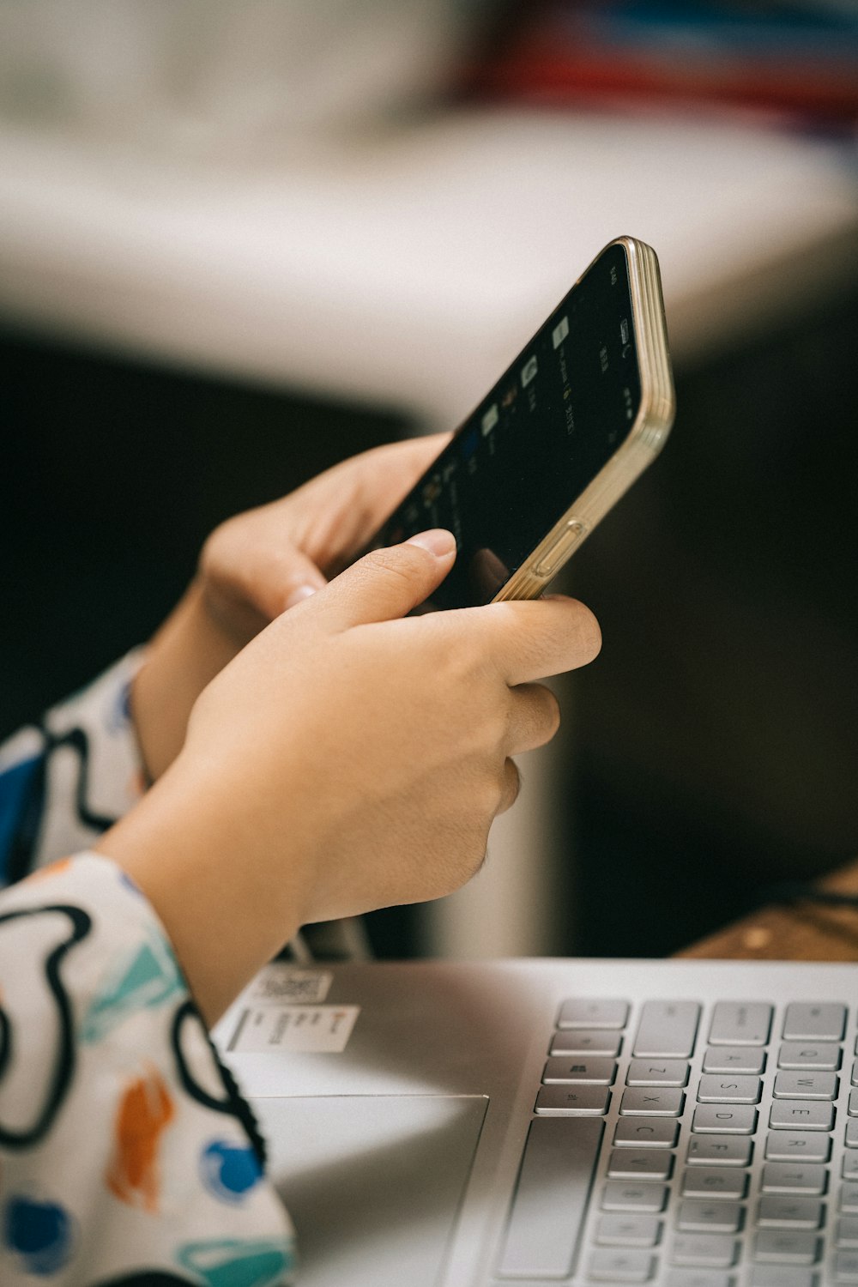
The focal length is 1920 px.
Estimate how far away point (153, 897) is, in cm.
48.2
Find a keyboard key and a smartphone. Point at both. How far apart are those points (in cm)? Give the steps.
Keyboard key: pixel (551, 1197), depth ≈ 49.9 cm
Smartphone: pixel (551, 438), depth ≈ 52.9 cm
Offset across the image ≈ 20.1 cm
Depth offset = 52.9 - 49.9 = 3.0 cm
Distance = √(offset across the image² + depth offset²) = √(20.1² + 3.0²) = 20.3 cm
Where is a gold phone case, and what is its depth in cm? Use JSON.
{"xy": [634, 440], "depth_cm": 48.6}
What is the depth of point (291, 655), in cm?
51.1
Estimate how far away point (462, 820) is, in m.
0.532
